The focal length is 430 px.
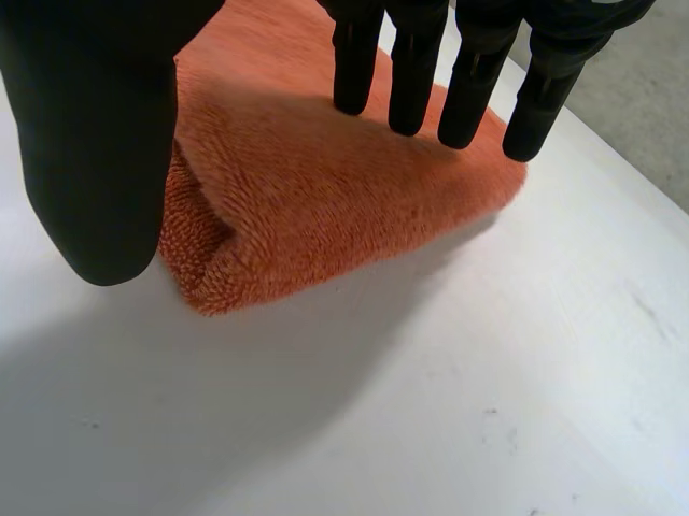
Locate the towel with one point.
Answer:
(323,205)

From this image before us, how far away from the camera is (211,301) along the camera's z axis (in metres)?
0.12

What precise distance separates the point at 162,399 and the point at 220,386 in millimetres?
15

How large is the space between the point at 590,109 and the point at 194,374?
0.66 m

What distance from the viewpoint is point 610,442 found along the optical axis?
178 millimetres

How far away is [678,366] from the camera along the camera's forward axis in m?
0.25

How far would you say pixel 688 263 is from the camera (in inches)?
15.78

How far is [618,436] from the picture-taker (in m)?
0.18

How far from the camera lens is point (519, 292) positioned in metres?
0.22

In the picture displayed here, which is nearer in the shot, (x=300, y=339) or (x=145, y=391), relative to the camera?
(x=145, y=391)

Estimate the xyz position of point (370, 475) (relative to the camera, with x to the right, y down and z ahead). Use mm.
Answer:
(8, 62, 119)

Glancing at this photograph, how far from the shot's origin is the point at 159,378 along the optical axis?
0.11 meters

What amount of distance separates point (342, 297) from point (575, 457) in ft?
0.36

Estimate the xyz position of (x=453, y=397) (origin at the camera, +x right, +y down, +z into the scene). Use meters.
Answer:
(0.040, 0.051, 0.152)

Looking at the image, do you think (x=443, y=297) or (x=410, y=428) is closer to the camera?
(x=410, y=428)

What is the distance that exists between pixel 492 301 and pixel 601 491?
8.4 cm

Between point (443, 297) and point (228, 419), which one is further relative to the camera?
point (443, 297)

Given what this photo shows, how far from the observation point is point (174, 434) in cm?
10.1
